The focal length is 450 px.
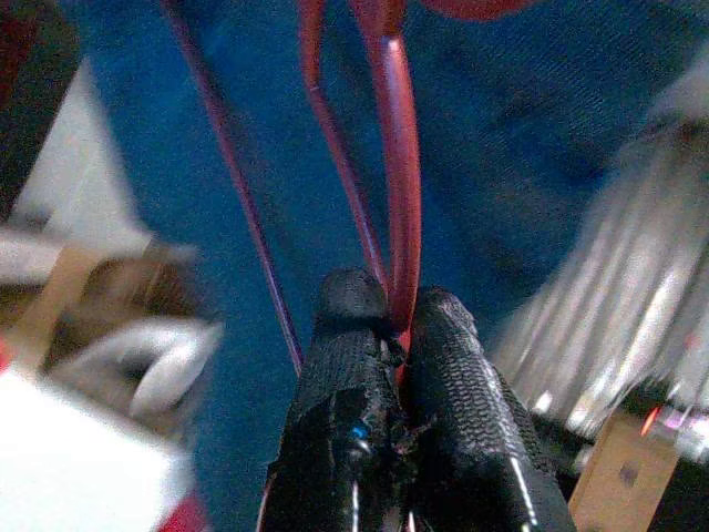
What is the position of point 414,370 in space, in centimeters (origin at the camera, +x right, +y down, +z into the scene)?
(0.9, 1.7, 6.9)

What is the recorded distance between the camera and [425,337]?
0.238 ft

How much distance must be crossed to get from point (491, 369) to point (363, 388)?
0.020 metres

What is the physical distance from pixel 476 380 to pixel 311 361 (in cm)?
2.5

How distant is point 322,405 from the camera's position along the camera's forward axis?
6.0 cm

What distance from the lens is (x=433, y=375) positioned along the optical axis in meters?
0.065

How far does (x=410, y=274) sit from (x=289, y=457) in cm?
3.4

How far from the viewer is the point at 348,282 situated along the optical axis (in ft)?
0.276

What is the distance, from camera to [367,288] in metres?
0.082

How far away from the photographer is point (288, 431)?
6.1cm

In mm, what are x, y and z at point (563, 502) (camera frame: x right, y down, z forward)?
(26, 30, 56)

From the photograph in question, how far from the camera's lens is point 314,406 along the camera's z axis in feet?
0.200

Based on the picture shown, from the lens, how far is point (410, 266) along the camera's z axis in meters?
0.076

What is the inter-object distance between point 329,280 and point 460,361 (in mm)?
31
